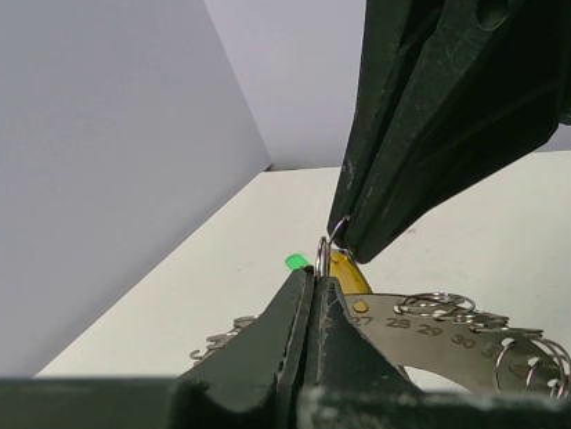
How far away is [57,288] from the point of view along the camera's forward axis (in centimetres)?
73.1

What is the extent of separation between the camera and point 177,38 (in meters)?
0.884

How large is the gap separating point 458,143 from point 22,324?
2.223ft

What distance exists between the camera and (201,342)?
2.038ft

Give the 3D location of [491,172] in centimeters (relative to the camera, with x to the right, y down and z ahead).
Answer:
(6.7, -1.4, 17.1)

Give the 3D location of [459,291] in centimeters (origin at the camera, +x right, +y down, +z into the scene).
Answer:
(17.3, 7.6, 52.6)

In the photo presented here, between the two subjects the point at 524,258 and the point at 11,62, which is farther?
the point at 11,62

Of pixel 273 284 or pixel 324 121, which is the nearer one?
pixel 273 284

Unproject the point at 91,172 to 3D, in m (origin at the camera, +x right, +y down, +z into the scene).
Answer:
(-0.263, -0.057, 0.769)

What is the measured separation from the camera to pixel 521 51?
0.477ft

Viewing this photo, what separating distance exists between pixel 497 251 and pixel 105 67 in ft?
1.897

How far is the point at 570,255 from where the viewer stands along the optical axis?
0.509m

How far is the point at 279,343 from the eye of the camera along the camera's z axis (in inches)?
3.72

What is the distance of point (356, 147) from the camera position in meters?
0.155

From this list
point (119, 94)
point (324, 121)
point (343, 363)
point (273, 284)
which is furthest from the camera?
point (324, 121)

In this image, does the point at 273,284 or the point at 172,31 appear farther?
the point at 172,31

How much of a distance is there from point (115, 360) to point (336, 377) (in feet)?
2.067

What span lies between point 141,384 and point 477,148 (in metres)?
0.152

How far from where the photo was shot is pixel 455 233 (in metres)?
0.612

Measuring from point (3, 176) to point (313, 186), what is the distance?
0.430m

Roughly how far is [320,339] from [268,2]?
2.781 feet

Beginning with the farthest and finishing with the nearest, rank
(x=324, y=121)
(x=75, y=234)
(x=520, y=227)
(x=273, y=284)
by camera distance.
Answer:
(x=324, y=121) > (x=75, y=234) > (x=273, y=284) > (x=520, y=227)

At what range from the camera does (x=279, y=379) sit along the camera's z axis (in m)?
0.078
